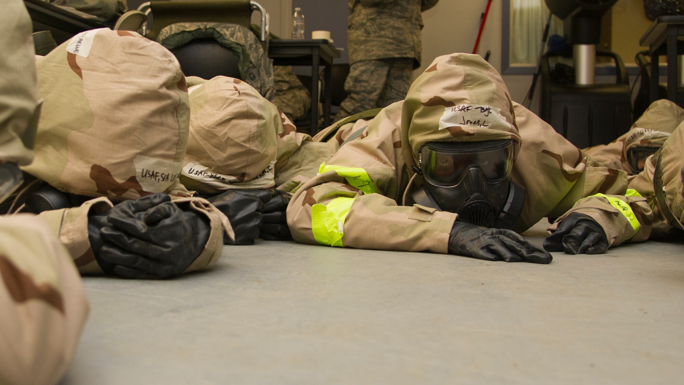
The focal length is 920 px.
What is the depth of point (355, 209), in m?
1.796
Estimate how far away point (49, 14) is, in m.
2.717
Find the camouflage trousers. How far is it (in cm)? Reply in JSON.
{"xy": [375, 85], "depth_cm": 345.7}
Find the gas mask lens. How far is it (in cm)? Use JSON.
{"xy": [465, 160], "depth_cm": 181.2}
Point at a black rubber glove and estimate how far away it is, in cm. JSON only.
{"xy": [147, 238], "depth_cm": 140.0}
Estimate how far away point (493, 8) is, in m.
4.564
